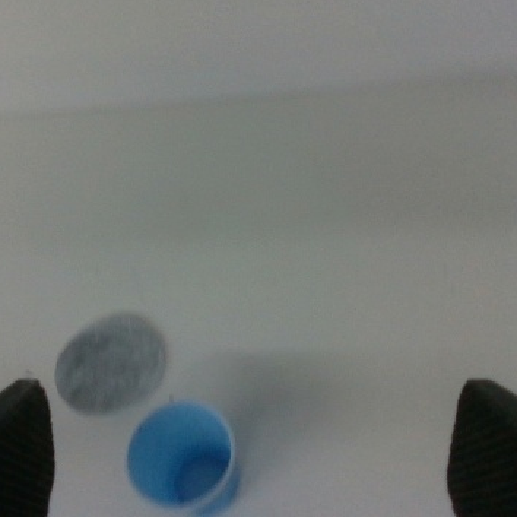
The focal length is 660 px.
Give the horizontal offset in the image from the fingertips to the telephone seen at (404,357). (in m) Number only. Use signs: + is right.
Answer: telephone not found
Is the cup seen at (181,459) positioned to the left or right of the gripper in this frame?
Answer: left
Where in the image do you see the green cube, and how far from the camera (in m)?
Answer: not in the image
